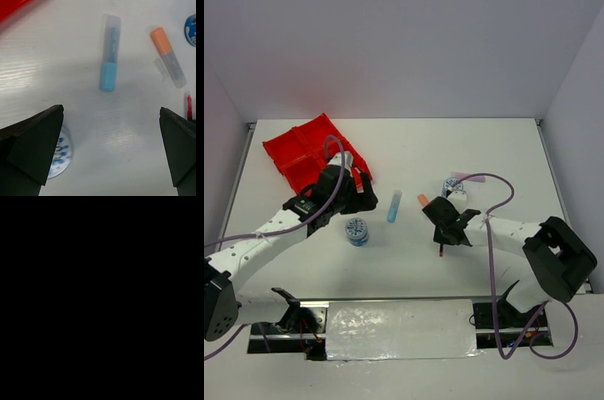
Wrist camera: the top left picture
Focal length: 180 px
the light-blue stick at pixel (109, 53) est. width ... 0.9 inches
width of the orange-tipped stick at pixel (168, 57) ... 0.9 inches
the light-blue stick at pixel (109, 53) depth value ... 10.7 inches
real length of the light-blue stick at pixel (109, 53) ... 4.7 inches
